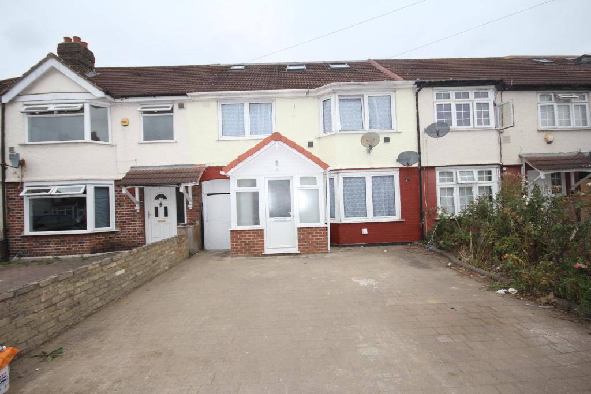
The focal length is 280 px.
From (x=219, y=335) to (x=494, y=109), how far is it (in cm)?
1104

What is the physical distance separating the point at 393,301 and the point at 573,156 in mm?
10268

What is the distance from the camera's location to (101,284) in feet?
14.7

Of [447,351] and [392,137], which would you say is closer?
[447,351]

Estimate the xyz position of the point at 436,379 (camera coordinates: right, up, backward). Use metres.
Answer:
(1.30, -1.68, -2.56)

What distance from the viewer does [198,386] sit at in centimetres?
256

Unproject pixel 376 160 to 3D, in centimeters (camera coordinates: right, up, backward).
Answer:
(267, 123, -923)

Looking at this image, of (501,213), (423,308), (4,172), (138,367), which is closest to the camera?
(138,367)

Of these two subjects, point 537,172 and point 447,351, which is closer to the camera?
point 447,351

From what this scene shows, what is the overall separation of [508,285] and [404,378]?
3.51m

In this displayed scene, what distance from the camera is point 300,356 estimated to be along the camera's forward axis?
2.98 metres

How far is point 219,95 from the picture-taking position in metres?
9.55

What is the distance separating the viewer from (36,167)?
912cm

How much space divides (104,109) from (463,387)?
1176cm

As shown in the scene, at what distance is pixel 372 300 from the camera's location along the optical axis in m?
4.45

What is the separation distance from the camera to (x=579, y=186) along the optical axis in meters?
9.76

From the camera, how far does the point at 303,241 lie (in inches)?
309

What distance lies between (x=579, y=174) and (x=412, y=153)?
6.39 meters

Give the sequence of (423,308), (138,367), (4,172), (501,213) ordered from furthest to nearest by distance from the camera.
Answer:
(4,172)
(501,213)
(423,308)
(138,367)

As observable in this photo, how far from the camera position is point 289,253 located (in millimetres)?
7855

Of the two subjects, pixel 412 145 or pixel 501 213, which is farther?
pixel 412 145

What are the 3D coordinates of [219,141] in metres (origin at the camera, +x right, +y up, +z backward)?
(-2.63, 1.92, -9.62)

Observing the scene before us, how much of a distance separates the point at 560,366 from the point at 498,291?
216 centimetres
